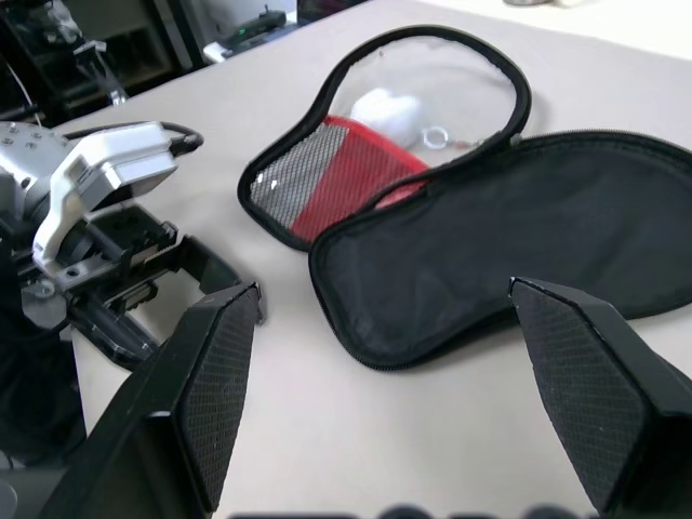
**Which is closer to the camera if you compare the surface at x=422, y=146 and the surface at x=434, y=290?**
The surface at x=434, y=290

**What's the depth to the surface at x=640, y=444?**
0.060 m

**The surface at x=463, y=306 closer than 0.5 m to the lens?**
Yes

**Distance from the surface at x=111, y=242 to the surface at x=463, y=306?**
0.200 m

